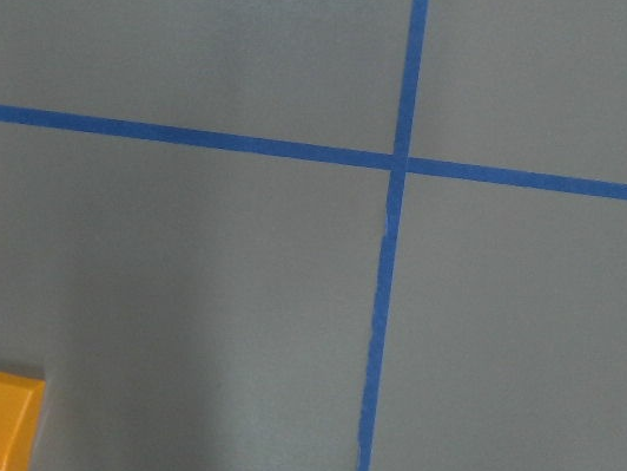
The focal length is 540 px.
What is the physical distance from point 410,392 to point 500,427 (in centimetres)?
6.5

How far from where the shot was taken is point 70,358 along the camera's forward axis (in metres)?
0.334

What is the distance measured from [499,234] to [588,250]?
6.2 cm

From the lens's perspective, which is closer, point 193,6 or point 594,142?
point 193,6

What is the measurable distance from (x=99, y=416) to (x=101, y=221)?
12.3cm

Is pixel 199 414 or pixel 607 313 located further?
pixel 607 313

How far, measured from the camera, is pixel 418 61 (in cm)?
35.1

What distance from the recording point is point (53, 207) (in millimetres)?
332

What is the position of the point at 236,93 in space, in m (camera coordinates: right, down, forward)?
(-0.048, -0.088, 0.341)

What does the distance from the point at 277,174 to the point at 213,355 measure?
122 millimetres

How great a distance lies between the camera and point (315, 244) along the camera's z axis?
0.348 m

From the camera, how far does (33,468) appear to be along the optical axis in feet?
1.095

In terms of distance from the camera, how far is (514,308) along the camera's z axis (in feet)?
1.184

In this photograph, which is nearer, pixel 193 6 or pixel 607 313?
pixel 193 6

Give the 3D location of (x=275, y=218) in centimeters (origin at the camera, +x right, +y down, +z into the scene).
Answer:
(-2.4, -1.0, 34.5)

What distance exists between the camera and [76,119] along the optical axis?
0.332 metres

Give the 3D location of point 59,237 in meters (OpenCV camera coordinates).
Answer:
(-0.158, 0.001, 0.332)

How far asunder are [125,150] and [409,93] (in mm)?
182

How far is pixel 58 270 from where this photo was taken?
333 mm

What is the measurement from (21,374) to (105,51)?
207 mm

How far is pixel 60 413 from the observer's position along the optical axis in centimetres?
33.5
